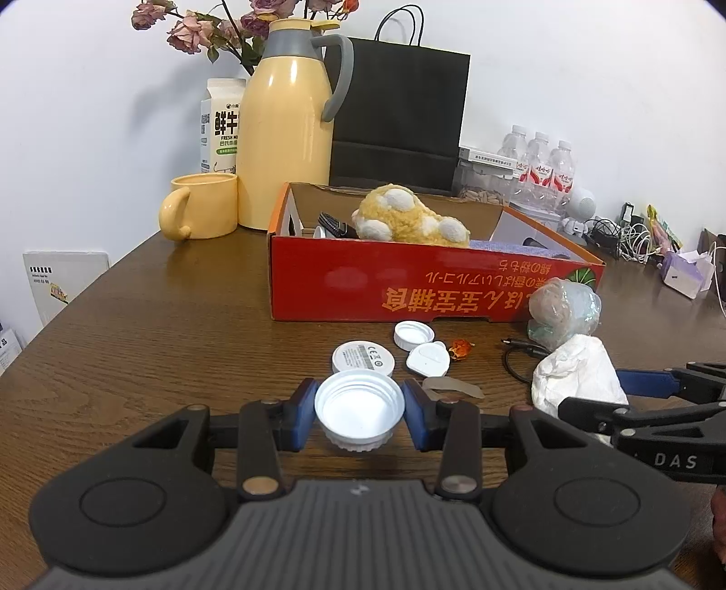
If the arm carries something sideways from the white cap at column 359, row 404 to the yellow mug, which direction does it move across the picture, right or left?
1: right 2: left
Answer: 2
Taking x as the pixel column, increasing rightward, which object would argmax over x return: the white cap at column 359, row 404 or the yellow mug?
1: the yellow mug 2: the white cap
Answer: 2
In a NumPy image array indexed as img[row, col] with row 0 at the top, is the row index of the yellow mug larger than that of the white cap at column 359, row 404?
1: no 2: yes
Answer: 1
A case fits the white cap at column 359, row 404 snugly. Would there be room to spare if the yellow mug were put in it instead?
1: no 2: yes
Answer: 1
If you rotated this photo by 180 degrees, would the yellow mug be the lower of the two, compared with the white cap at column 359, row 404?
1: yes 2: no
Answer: 1
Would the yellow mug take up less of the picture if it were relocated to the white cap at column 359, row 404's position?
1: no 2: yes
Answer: 1
